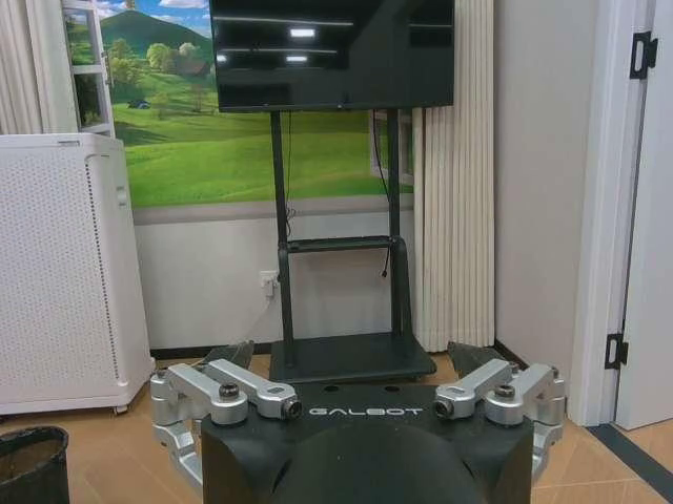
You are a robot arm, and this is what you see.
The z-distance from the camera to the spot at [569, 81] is 1374 millimeters.
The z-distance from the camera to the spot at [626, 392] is 1356 millimeters.
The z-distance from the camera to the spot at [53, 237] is 1412 millimeters.
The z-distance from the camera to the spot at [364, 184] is 1962 millimeters.
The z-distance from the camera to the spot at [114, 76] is 1801 millimeters.
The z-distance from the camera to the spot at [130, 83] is 1811 millimeters.
